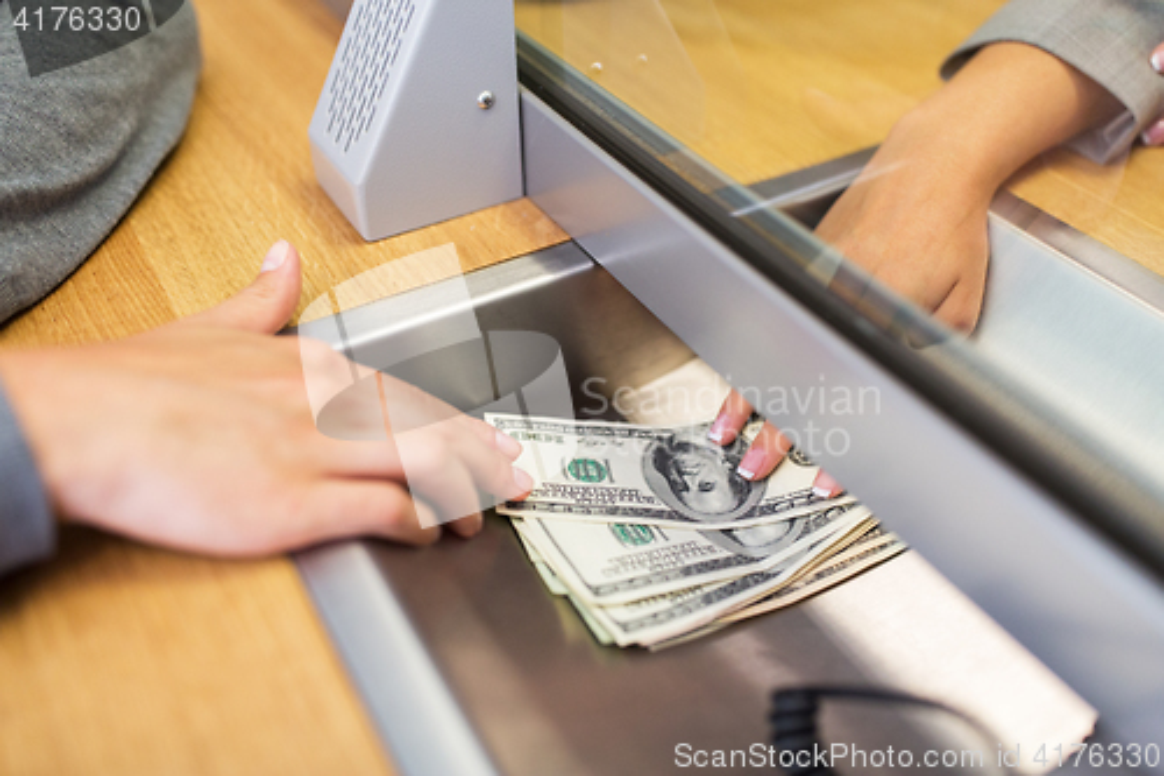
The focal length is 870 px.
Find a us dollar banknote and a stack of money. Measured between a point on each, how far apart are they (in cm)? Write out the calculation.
Us dollar banknote: pixel (653, 476), depth ≈ 34.4 cm
Stack of money: pixel (678, 527), depth ≈ 32.5 cm
Gap in the image plane ≈ 1.9 cm
Depth gap = 34.4 − 32.5 = 1.9 cm
Total distance = √(gap in the image plane² + depth gap²) = √(1.9² + 1.9²) = 2.7 cm
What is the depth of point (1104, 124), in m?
0.38
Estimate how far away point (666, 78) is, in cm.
36.0
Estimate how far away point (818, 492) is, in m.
0.33
